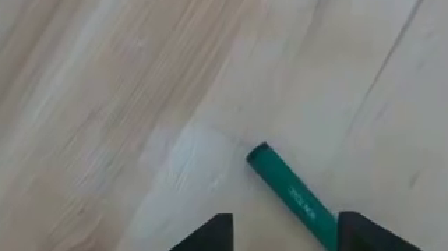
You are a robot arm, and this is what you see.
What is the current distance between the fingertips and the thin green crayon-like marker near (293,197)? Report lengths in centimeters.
2.8
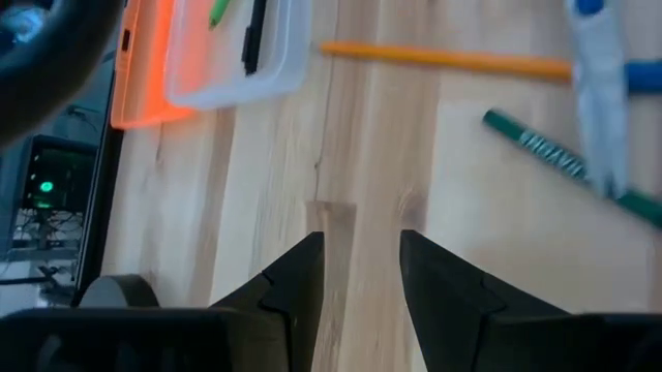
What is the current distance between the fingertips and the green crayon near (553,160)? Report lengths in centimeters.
9.5
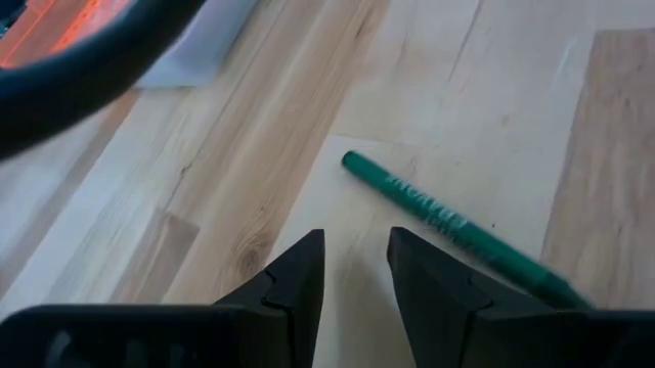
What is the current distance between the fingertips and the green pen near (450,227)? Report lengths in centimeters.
2.9
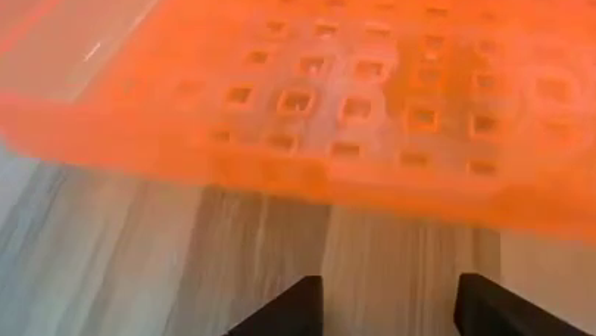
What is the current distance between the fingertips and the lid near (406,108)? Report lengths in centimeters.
5.9
